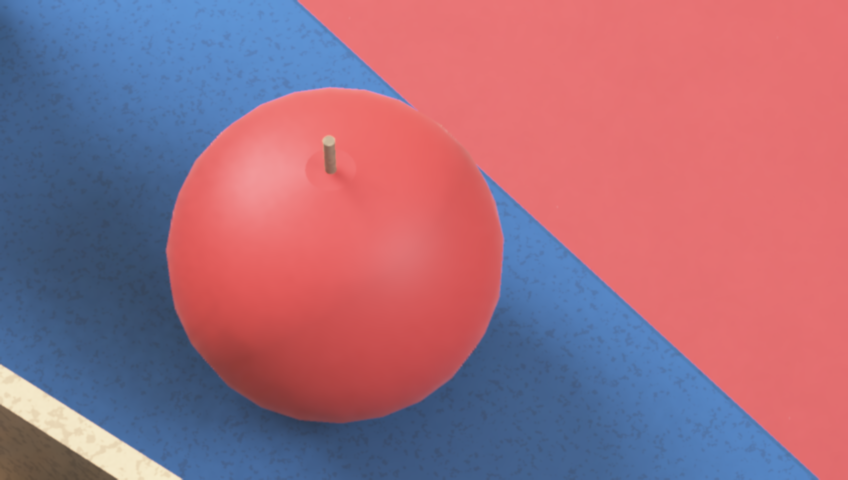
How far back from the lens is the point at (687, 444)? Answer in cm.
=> 50.3
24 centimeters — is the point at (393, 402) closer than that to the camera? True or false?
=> False
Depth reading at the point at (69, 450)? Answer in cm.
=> 41.9
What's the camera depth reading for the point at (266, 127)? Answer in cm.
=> 47.2
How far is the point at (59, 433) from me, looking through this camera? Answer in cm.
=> 42.0
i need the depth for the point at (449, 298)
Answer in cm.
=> 46.5
